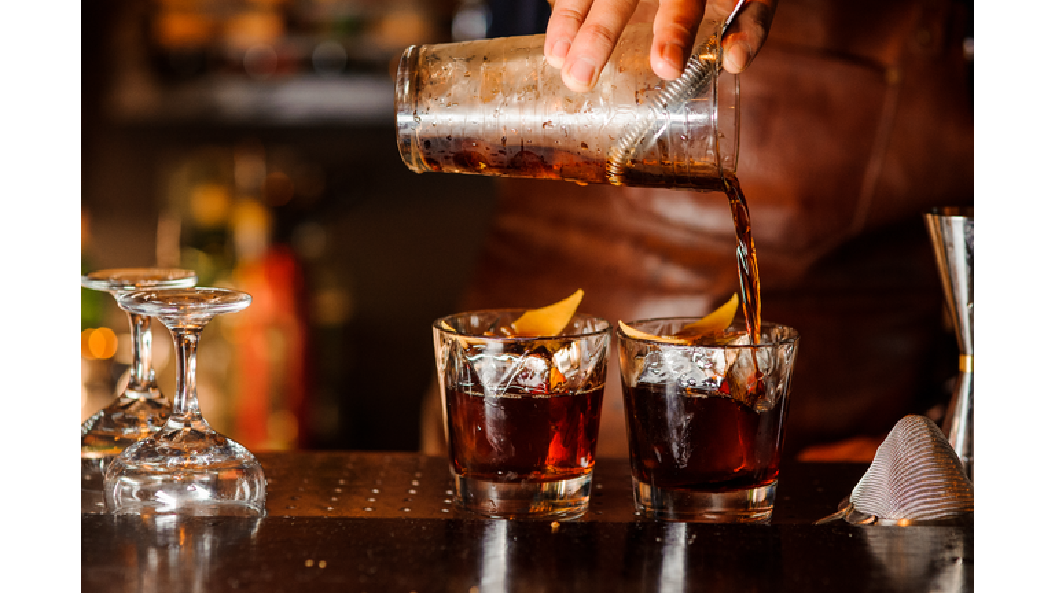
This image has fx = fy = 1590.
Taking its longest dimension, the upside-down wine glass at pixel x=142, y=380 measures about 119 millimetres.
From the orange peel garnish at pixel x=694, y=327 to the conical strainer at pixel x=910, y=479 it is 129 millimetres.
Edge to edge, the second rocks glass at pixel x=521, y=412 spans 71 millimetres.
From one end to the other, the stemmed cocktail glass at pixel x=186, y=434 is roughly 100 millimetres.
